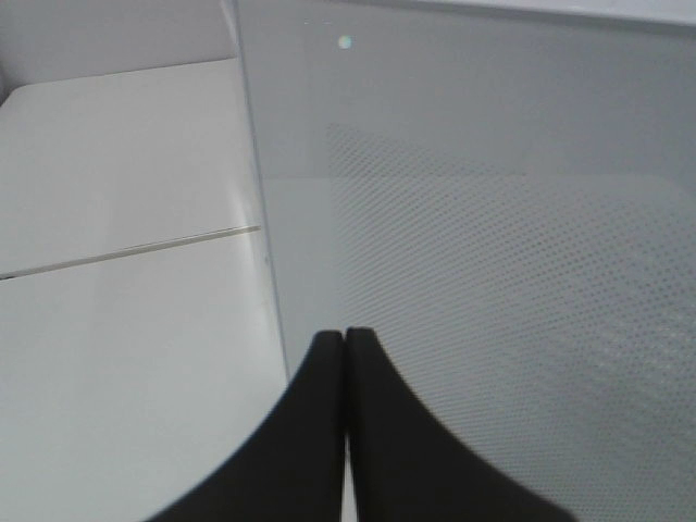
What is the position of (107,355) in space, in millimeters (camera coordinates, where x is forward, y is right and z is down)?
(410, -181, 89)

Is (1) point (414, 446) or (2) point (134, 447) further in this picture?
(2) point (134, 447)

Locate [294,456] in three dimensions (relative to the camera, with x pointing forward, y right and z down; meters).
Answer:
(0.072, -0.007, 0.029)

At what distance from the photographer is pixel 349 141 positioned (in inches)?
7.65

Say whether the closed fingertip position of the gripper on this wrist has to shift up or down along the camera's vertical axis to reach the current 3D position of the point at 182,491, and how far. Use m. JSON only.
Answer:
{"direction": "down", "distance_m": 0.113}

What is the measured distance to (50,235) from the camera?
560 mm

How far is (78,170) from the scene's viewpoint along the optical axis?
665 mm

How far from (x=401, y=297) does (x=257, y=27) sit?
0.12m

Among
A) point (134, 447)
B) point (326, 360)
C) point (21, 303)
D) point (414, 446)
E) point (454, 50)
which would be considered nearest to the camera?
point (414, 446)

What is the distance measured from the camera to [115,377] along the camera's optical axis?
0.39 m

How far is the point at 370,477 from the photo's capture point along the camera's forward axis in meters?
0.07

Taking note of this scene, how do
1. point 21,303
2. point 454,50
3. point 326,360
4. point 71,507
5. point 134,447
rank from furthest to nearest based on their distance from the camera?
point 21,303
point 134,447
point 71,507
point 454,50
point 326,360

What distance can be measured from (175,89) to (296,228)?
0.69m

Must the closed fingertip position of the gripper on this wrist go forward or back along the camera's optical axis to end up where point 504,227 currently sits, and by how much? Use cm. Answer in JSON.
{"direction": "forward", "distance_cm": 4.3}

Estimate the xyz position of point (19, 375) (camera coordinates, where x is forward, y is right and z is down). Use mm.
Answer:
(401, -242, 102)

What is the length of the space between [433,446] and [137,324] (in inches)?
16.02

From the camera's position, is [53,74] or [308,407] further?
[53,74]

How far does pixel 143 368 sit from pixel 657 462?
13.26 inches

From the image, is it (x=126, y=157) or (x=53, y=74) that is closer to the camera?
(x=126, y=157)

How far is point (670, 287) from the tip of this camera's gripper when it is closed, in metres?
0.09

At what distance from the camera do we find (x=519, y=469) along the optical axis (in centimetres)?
20.5

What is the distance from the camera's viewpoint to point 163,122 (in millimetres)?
768

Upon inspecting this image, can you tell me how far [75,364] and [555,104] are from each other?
38.9 centimetres

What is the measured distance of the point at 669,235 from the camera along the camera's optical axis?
0.13 m

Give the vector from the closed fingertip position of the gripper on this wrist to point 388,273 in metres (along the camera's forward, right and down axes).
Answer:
(0.087, 0.017, -0.018)

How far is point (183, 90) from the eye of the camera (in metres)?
0.82

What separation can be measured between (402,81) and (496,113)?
3.3 centimetres
